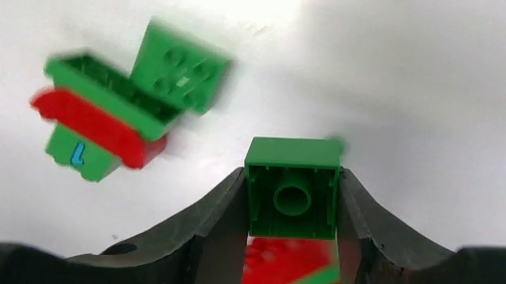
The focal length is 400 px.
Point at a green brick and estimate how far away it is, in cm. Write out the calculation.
Position in the image: (94, 165)
Edge pixels: (50, 138), (109, 172)
Apparent size = √((109 − 50)² + (172 − 138)²) = 68 px
Physical size ≈ 3.5 cm
Depth = focal length × physical size ÷ apparent size = 400 × 3.5 ÷ 68 = 20.6 cm
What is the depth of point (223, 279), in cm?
9.9
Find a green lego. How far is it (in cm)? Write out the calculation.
Position in the image: (291, 173)
Edge pixels: (290, 236), (294, 138)
Apparent size = √((294 − 290)² + (236 − 138)²) = 98 px
Physical size ≈ 3.6 cm
Depth = focal length × physical size ÷ apparent size = 400 × 3.6 ÷ 98 = 14.7 cm
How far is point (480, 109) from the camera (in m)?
0.219
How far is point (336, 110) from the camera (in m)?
0.223
